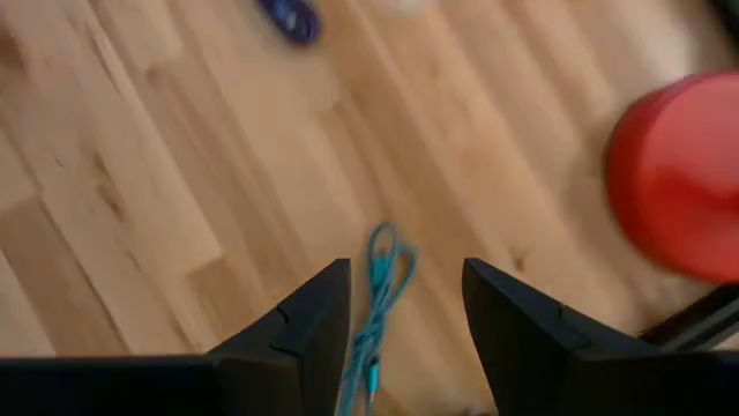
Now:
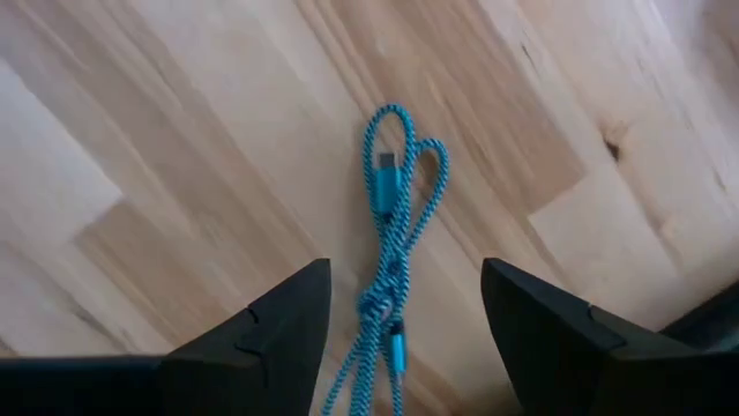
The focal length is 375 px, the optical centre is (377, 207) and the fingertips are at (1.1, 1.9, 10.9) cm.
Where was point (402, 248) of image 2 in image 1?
[384, 308]
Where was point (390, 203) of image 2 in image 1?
[380, 280]
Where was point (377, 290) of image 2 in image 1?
[366, 332]
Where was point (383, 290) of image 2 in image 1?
[370, 332]
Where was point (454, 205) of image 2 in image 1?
[420, 289]
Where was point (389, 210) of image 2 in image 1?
[379, 284]
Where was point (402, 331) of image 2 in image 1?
[378, 362]
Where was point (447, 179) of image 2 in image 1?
[416, 270]
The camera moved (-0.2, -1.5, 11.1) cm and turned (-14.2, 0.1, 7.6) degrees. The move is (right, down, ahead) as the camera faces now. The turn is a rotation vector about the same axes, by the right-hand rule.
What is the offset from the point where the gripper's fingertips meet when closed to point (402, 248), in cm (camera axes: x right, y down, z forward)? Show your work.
In image 1: (384, 308)
Lens distortion: small
Without the rotation = (384, 308) rotated by (14.2, -0.1, -7.6) degrees = (390, 211)
Parallax in y = 211 - 248 = -37 px
Pixels from centre = 211 - 207 = 4 px
Depth = (focal length · move down - pixels from centre · move ahead) / parallax = (375 · (-1.5) - 4 · 11.1) / (-37) = (-562.5 - 44.4) / (-37) = -606.9 / (-37) = 16.4 cm
Right of the camera = (x - centre x) · depth / focal length = (402 - 377) · 16.4 / 375 = 1.1 cm
Down from the camera = (y - centre y) · depth / focal length = (248 - 207) · 16.4 / 375 = 1.8 cm
Offset = (right, down, depth) - fingertips = (1.1, 1.8, 16.4) - (1.1, 1.9, 10.9) = (0.0, -0.1, 5.5) cm
Would closing now pinch that exact spot? no
